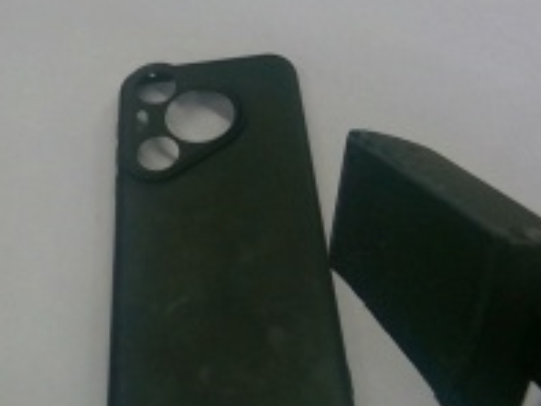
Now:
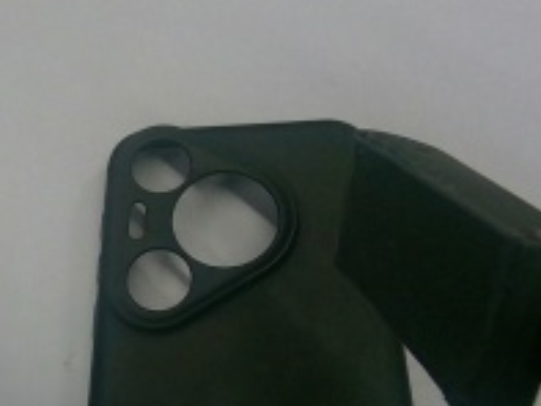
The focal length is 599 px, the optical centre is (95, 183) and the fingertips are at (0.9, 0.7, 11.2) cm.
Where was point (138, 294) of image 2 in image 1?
[144, 162]
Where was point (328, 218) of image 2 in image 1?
[270, 119]
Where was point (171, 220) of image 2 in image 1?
[164, 119]
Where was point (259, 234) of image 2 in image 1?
[221, 123]
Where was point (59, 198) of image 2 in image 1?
[85, 118]
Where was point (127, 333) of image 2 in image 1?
[137, 185]
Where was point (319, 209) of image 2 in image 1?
[263, 112]
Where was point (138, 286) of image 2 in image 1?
[144, 157]
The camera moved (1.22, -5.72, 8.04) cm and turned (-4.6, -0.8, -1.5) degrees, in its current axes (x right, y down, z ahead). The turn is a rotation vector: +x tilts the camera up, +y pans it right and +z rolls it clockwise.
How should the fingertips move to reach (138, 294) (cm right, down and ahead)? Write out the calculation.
Match in image 1: (144, 162)
Lens distortion: small
With the camera's turn undone = (144, 162) rotated by (4.6, 0.8, 1.5) degrees = (154, 115)
Shift in y = 115 − 294 = -179 px
Pixels from centre = 115 − 183 = -68 px
Depth = (focal length × move down − pixels from centre × move ahead) / shift = (599 × (-5.72) − (-68) × 8.04) / (-179) = (-3426.28 − (-546.72)) / (-179) = -2879.56 / (-179) = 16.1 cm
Right of the camera = (x − centre x) × depth / focal length = (138 − 95) × 16.1 / 599 = 1.2 cm
Down from the camera = (y − centre y) × depth / focal length = (294 − 183) × 16.1 / 599 = 3.0 cm
Offset = (right, down, depth) − fingertips = (1.2, 3.0, 16.1) − (0.9, 0.7, 11.2) = (0.3, 2.3, 4.9) cm
Between the fingers? no
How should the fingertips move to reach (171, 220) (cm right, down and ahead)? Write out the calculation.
Match in image 1: (164, 119)
Lens distortion: small
With the camera's turn undone = (164, 119) rotated by (4.6, 0.8, 1.5) degrees = (176, 72)
Shift in y = 72 − 220 = -148 px
Pixels from centre = 72 − 183 = -111 px
Depth = (focal length × move down − pixels from centre × move ahead) / shift = (599 × (-5.72) − (-111) × 8.04) / (-148) = (-3426.28 − (-892.44)) / (-148) = -2533.84 / (-148) = 17.1 cm
Right of the camera = (x − centre x) × depth / focal length = (171 − 95) × 17.1 / 599 = 2.2 cm
Down from the camera = (y − centre y) × depth / focal length = (220 − 183) × 17.1 / 599 = 1.1 cm
Offset = (right, down, depth) − fingertips = (2.2, 1.1, 17.1) − (0.9, 0.7, 11.2) = (1.3, 0.4, 5.9) cm
Between the fingers? no
